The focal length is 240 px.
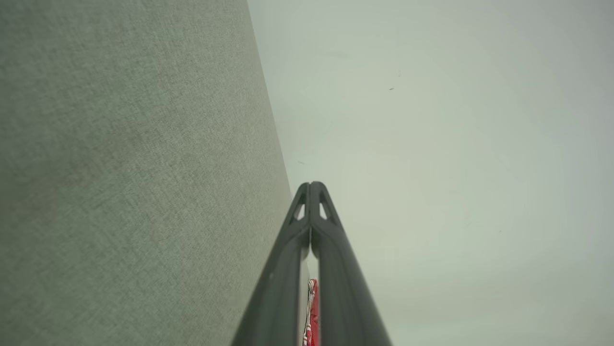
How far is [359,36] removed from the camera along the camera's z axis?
435 millimetres

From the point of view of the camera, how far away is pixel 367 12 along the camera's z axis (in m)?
0.413

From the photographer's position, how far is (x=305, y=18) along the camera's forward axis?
426mm

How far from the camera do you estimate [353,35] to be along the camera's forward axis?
43.4cm

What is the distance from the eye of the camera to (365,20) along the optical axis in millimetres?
421
